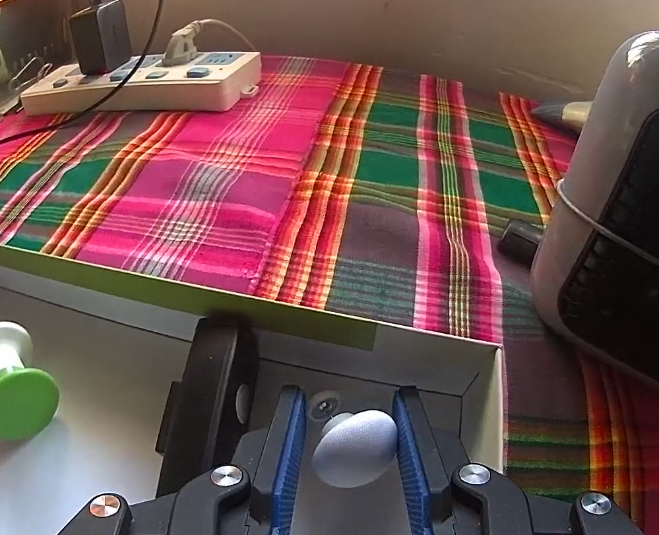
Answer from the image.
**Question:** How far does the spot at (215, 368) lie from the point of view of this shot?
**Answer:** Around 11.2cm

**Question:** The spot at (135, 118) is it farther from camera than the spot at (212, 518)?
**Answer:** Yep

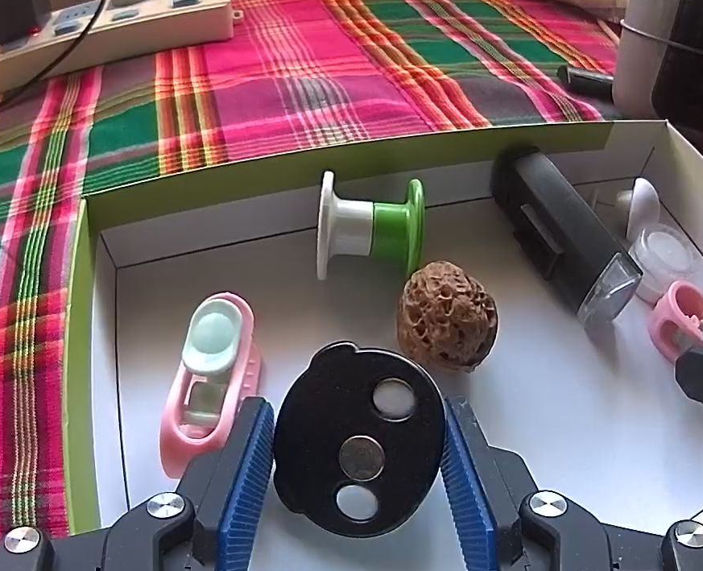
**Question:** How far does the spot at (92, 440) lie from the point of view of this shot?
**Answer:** Around 10.4cm

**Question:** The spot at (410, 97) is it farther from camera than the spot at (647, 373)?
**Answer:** Yep

